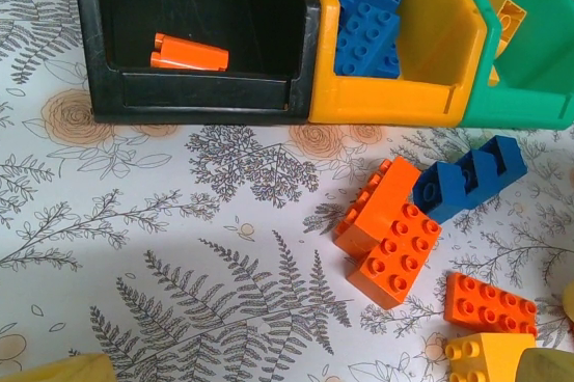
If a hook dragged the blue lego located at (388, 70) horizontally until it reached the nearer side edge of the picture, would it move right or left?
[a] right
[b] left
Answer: [a]
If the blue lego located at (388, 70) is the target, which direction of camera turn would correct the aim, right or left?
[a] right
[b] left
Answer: [a]
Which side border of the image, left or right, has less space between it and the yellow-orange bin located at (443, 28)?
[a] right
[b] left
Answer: [a]
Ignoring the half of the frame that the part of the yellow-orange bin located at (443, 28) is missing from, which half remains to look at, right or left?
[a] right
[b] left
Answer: [a]
